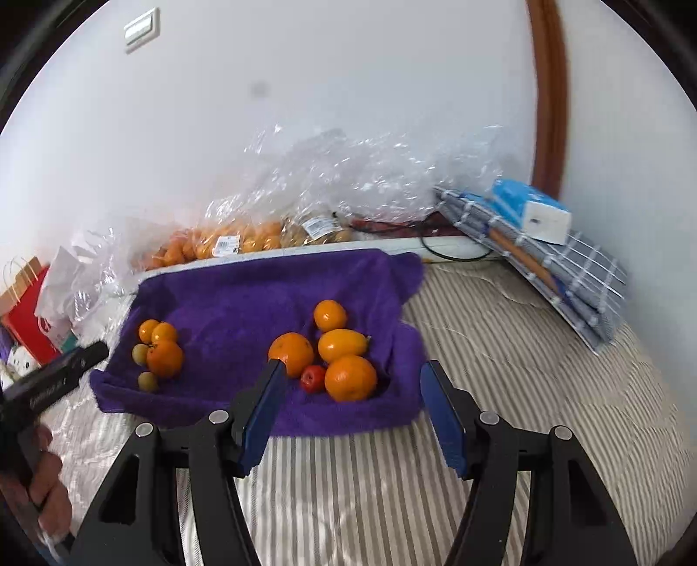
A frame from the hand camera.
The depth of the spot at (312, 375) is 21.1 cm.
The depth of the spot at (351, 149) is 38.5 cm.
The depth of the spot at (376, 167) is 39.7 cm.
